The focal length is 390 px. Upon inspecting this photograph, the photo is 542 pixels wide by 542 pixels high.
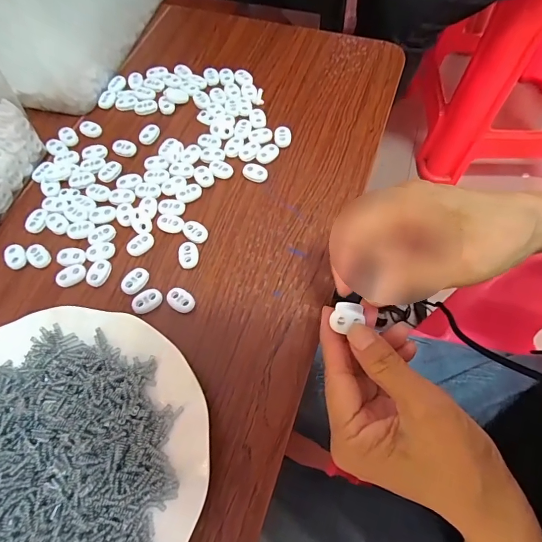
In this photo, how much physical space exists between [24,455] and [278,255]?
0.211 m

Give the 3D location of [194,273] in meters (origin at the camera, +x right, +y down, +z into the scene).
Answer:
(-0.060, 0.002, 0.305)

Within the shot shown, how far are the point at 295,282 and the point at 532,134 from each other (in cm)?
82.8

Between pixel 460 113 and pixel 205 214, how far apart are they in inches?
30.73

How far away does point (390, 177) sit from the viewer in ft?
3.493

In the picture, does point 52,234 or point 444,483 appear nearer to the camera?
point 444,483

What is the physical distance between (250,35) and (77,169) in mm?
242

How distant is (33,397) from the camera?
0.811 feet

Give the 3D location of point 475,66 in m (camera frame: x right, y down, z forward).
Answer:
(0.414, -0.414, 0.788)

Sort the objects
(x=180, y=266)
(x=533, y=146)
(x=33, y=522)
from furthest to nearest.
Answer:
(x=533, y=146)
(x=180, y=266)
(x=33, y=522)

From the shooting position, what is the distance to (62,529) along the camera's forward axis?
216 mm

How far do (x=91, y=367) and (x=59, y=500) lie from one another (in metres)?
0.075

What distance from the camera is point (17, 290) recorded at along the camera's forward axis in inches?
12.09

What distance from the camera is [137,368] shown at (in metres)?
0.255

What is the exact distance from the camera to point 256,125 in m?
0.368

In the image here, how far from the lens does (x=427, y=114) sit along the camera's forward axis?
99.1 centimetres

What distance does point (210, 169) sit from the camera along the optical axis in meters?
0.344

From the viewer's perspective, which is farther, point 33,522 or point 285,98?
point 285,98

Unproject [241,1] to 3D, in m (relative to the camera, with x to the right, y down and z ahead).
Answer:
(-0.042, -0.387, 0.558)

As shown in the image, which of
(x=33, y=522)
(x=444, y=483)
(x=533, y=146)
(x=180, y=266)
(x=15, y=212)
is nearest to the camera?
(x=444, y=483)

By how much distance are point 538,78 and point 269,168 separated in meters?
1.106

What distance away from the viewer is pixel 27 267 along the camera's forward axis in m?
0.313
